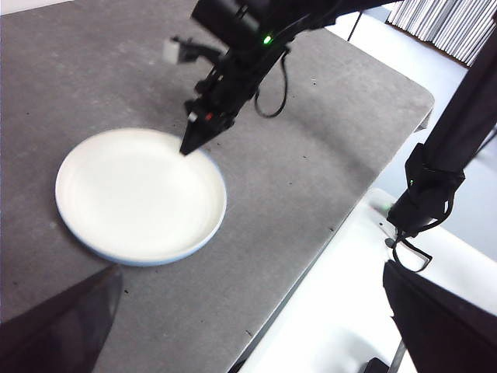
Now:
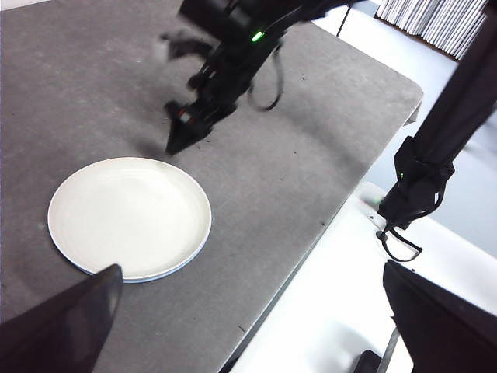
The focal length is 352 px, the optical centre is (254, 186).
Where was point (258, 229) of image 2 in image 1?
[267, 233]
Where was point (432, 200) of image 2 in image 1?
[442, 209]
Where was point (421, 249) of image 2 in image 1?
[431, 257]
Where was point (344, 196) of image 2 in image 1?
[353, 202]
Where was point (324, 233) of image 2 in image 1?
[332, 239]
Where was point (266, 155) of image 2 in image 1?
[276, 158]
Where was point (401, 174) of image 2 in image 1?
[411, 181]
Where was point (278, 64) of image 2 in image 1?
[289, 68]
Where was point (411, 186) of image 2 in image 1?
[421, 193]
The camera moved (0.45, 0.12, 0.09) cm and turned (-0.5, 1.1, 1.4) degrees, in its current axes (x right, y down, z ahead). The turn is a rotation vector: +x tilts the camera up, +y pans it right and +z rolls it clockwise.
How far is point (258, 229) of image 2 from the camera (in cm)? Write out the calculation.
Match in image 1: (267, 233)
Lens distortion: small
Corrected for the turn = (267, 233) rotated by (0.5, -1.1, -1.4) degrees = (261, 230)
Disparity in x = 261 - 258 = 3 px, too small to triangulate
Depth ≈ 54.0 cm
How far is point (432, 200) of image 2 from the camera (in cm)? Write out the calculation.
Match in image 1: (442, 209)
Lens distortion: small
Corrected for the turn = (442, 209) rotated by (0.5, -1.1, -1.4) degrees = (434, 201)
Disparity in x = 434 - 432 = 2 px, too small to triangulate
Depth ≈ 54.4 cm
